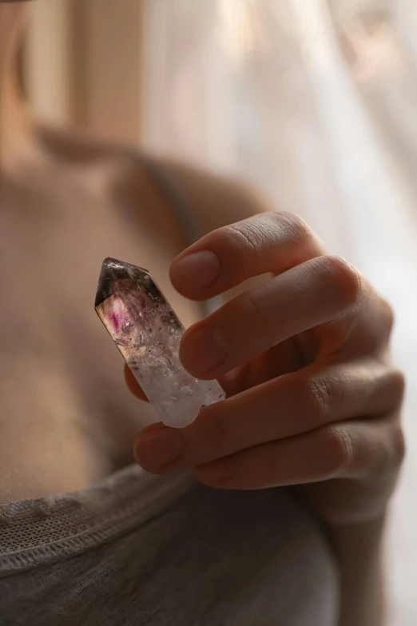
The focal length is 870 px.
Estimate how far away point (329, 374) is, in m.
0.256
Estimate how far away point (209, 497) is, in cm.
28.5
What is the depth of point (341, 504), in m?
0.300
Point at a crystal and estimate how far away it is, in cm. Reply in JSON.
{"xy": [151, 341], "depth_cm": 22.9}
